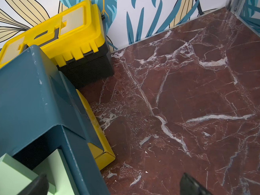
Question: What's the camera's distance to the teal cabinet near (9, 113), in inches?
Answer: Around 6.9 inches.

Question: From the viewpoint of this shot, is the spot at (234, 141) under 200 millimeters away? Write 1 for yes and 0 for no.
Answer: 0

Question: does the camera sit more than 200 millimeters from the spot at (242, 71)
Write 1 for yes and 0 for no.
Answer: 1

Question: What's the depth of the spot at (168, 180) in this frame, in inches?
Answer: 11.4 inches.

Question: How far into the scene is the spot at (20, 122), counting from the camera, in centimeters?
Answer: Depth: 16.2 centimeters.

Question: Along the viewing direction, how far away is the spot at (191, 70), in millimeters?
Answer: About 411 millimeters.

